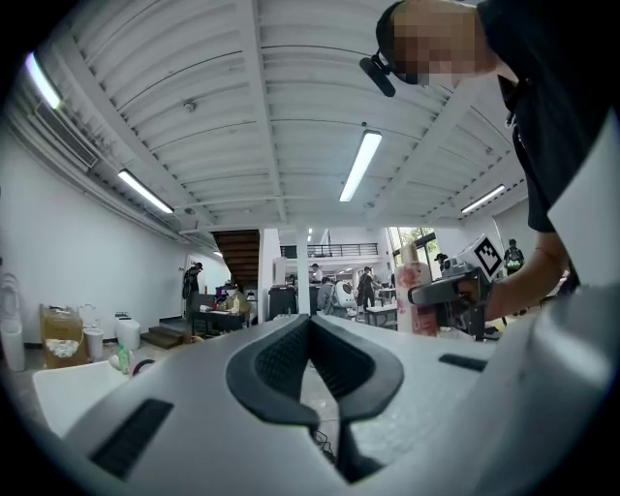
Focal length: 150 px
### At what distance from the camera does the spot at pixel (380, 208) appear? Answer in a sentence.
Relative to the camera, the spot at pixel (380, 208) sits at a depth of 251 cm.

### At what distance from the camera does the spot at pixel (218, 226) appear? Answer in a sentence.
Relative to the camera, the spot at pixel (218, 226) sits at a depth of 285 cm.

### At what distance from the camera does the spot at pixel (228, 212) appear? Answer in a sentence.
Relative to the camera, the spot at pixel (228, 212) sits at a depth of 278 cm.

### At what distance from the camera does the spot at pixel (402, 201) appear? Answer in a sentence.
Relative to the camera, the spot at pixel (402, 201) sits at a depth of 260 cm.

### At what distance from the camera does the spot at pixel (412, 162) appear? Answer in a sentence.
Relative to the camera, the spot at pixel (412, 162) sits at a depth of 152 cm.

